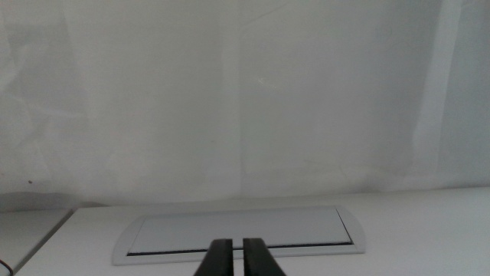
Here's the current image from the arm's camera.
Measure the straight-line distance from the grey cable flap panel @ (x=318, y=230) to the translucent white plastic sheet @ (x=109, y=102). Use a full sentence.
The grey cable flap panel @ (x=318, y=230) and the translucent white plastic sheet @ (x=109, y=102) are 14.5 in apart.
